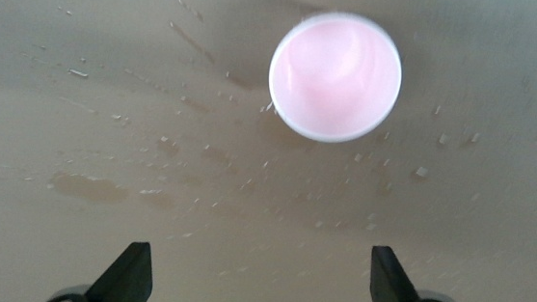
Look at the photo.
> teleop check: sideways distance from claw to the pink cup in millimetres?
49 mm to the right.
> How far forward of the tool tip is the pink cup, along the tool axis in millimetres?
139 mm.
> In the end effector frame, what up/down move lines me up with the pink cup in millimetres?
95 mm up.
